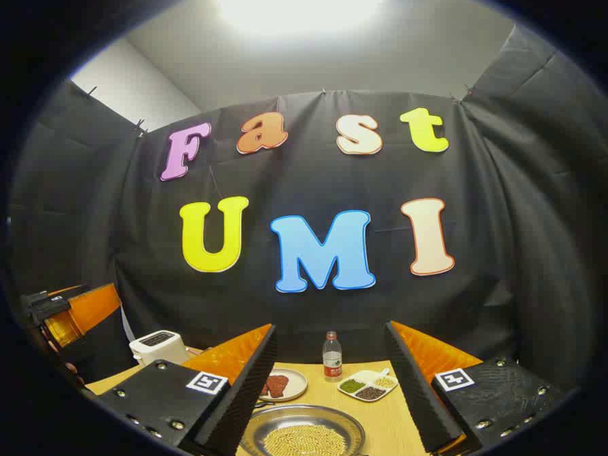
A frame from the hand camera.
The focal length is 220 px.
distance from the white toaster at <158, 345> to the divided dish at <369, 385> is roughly 66.8cm
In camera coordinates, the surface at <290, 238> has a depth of 77.3cm.
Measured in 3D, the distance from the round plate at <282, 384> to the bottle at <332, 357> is 20.0cm.
